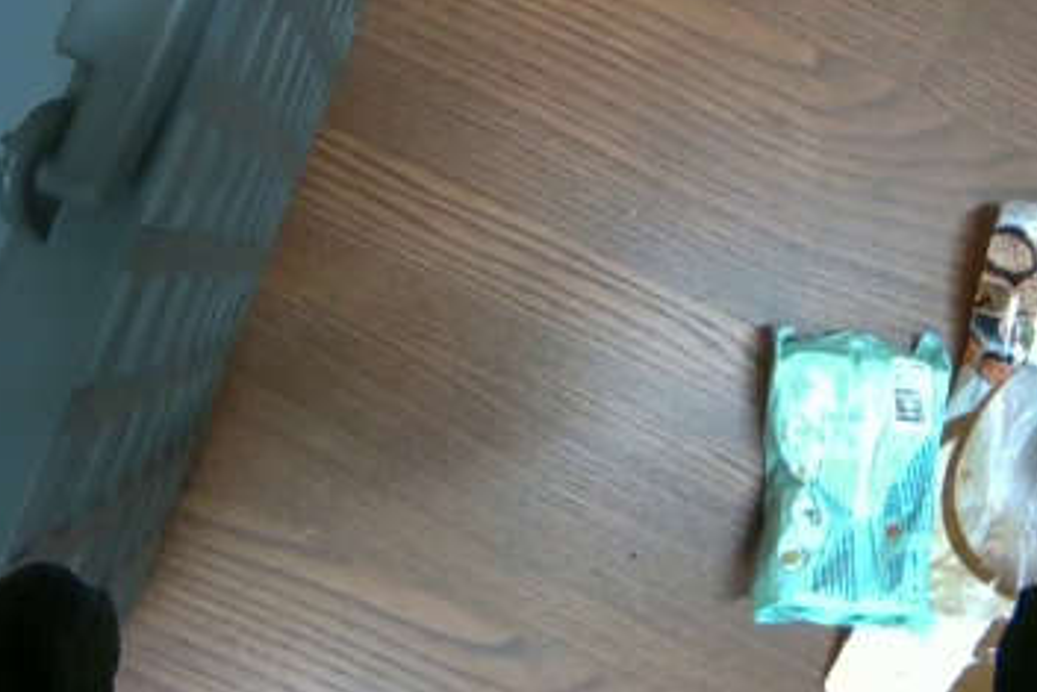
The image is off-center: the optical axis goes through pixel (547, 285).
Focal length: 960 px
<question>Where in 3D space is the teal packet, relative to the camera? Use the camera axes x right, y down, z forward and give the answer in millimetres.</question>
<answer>(127, 45, 389)</answer>
